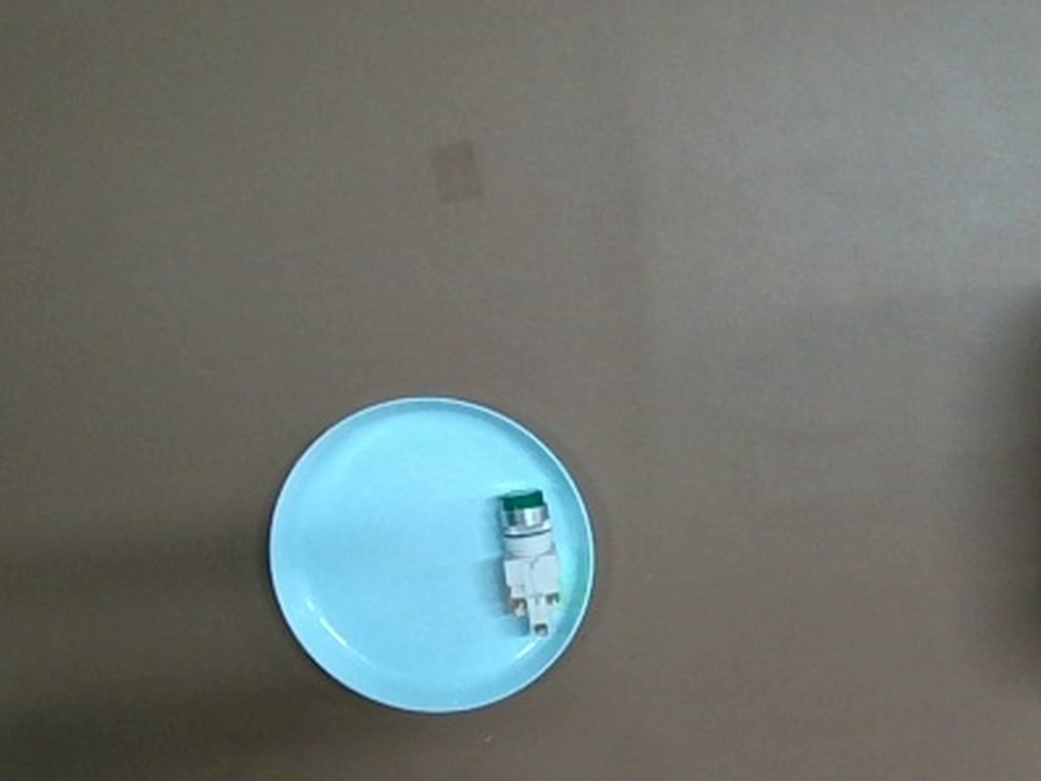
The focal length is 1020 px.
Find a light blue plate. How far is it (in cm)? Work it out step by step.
Position in the image: (384, 520)
Opposite edges: (271, 555), (593, 555)
Apparent size = 593 − 271 = 322 px
Real size ≈ 18.6 cm
Depth = focal length × real size / apparent size = 1020 × 18.6 / 322 = 58.9 cm
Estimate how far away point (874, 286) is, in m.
0.571
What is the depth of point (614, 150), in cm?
55.4
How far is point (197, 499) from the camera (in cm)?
58.8
